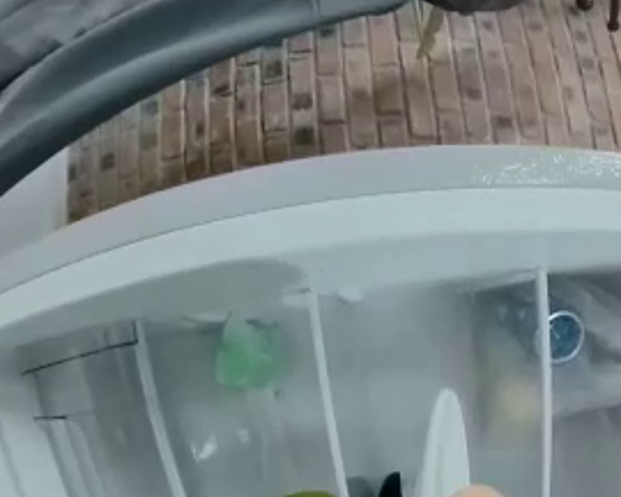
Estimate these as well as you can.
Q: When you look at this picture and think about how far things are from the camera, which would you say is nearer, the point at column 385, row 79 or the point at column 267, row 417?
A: the point at column 267, row 417
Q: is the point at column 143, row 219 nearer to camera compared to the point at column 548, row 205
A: no
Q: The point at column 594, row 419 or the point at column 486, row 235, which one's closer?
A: the point at column 486, row 235
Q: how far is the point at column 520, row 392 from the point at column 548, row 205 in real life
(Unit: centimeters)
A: 36 cm
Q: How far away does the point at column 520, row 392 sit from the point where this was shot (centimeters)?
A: 37 cm
